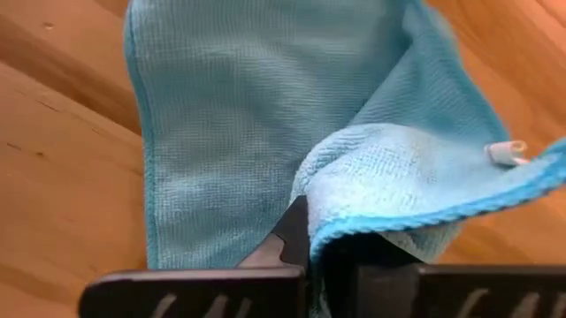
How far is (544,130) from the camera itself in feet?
0.575

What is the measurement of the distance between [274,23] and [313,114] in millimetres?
45

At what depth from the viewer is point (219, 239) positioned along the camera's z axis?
137 mm

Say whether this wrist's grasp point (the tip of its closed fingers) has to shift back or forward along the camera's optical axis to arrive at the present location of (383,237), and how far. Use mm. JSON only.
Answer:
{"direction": "back", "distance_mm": 36}

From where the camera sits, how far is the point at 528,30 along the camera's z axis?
0.526 ft

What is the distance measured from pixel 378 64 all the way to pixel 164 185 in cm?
11.8

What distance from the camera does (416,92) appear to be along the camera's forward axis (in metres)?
0.136

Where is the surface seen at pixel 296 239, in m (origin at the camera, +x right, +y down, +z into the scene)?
(0.002, 0.019, 0.070)

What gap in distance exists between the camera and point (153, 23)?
116mm

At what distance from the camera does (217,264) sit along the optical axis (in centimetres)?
13.7

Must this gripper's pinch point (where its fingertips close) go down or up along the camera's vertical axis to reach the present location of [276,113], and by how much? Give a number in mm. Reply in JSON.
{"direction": "up", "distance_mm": 41}

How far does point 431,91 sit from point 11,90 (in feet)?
0.623

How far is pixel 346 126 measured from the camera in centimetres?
14.1

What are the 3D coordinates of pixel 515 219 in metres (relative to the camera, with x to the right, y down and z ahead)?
(0.148, 0.038, 0.186)

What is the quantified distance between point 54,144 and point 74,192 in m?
0.024

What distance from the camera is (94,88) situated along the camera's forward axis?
0.130m

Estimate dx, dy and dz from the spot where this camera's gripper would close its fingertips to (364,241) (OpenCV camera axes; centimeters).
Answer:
(0.8, 0.1, -4.0)

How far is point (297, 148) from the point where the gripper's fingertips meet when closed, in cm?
3.8

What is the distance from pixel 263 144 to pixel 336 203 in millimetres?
64

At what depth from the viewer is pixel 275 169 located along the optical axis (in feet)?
0.454

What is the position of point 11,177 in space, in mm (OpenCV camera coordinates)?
(-129, 7, 132)

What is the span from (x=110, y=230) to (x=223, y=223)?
0.060 m
